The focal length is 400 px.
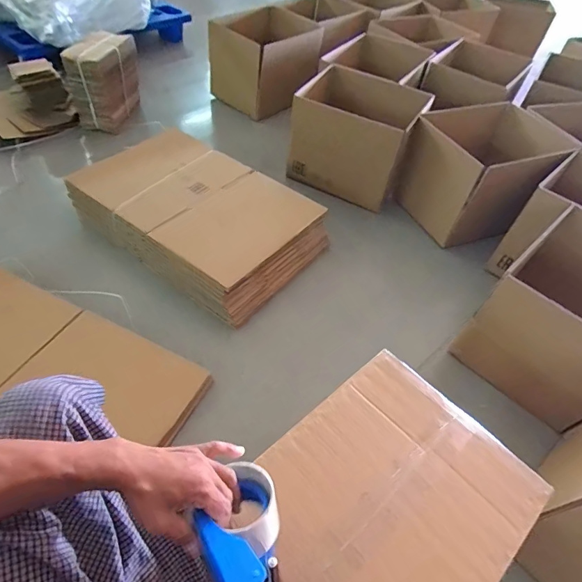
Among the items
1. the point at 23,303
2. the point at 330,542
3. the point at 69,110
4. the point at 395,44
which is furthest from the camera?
the point at 395,44

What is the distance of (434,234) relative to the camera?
137.9 centimetres

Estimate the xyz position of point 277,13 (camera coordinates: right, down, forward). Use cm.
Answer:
(-6.0, -112.3, 171.7)

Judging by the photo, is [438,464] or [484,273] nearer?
[438,464]

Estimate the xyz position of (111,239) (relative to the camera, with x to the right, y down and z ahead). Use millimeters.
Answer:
(-514, -147, 1138)

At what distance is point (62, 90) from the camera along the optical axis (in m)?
1.388

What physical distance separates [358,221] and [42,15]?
4.238 feet

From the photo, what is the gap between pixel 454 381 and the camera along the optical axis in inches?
40.48

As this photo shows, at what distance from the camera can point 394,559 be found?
0.502m

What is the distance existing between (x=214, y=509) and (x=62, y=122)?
60.63 inches

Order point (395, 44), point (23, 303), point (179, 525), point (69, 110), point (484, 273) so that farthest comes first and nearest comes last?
point (395, 44), point (69, 110), point (484, 273), point (23, 303), point (179, 525)

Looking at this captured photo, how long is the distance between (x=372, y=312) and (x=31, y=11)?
1581mm

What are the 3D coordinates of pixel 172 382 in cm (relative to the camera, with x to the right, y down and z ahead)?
(-27.4, 21.3, 91.2)

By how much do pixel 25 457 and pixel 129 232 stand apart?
85.6 cm

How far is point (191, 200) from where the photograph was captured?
3.863 feet

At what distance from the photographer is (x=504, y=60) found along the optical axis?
70.09 inches

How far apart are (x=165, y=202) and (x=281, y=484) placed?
2.859 feet

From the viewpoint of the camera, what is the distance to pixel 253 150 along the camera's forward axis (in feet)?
5.048

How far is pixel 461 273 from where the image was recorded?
1.285 metres

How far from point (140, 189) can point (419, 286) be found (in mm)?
932

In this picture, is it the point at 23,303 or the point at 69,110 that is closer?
the point at 23,303

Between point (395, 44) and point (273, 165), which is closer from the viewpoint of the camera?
point (273, 165)

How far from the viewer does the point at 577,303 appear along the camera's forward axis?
110.4 centimetres
